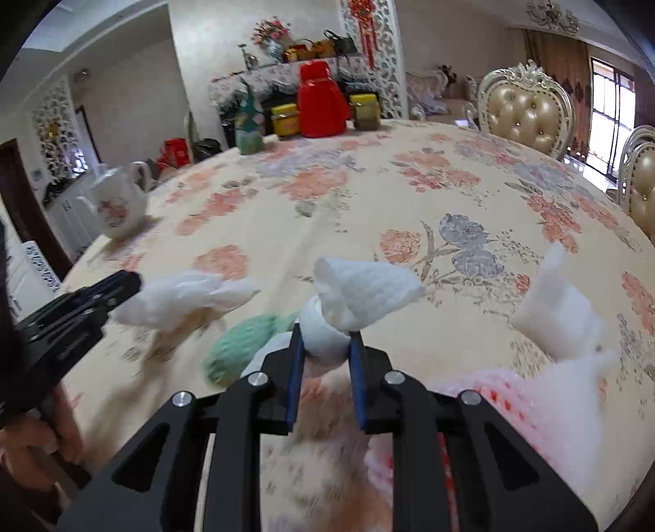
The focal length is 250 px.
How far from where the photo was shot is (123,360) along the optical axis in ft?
0.602

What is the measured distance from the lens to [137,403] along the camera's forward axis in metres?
0.149

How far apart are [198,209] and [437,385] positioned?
0.454 metres

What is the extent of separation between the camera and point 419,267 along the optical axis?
22.6 centimetres

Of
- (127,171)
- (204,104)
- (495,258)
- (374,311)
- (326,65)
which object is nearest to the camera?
(374,311)

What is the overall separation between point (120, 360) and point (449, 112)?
3.289m

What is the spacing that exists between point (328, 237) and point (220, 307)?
13.9cm

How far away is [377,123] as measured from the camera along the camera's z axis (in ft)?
2.135

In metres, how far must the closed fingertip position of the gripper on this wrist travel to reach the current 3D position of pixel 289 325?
0.044

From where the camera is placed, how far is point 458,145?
50.0 centimetres

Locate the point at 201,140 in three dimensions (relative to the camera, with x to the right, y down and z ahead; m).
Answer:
(-1.272, -1.305, 2.080)

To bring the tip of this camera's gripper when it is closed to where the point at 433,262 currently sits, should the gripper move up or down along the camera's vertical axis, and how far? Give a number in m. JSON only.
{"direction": "up", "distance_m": 0.043}

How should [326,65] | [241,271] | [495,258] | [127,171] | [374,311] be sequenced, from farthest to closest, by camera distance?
[326,65], [127,171], [241,271], [495,258], [374,311]

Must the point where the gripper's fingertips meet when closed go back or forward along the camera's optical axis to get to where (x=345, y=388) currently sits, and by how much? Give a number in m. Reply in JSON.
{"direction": "forward", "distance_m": 0.023}

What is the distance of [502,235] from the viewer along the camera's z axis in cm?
24.0

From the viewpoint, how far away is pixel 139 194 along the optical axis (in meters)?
0.397

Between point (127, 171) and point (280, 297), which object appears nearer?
point (280, 297)

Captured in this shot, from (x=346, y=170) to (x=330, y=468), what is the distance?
433 millimetres

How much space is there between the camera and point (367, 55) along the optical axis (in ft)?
5.999

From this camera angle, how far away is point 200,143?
6.618 feet

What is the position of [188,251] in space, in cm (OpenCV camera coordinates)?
(-19.2, -2.4, 31.0)

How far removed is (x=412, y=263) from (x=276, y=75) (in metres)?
2.436

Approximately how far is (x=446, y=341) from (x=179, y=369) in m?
0.215

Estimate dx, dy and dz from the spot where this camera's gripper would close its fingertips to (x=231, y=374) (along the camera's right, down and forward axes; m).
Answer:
(-0.065, 0.033, 0.019)

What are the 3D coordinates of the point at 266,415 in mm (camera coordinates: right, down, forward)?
(-19, 44, 66)

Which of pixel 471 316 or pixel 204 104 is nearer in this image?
pixel 471 316
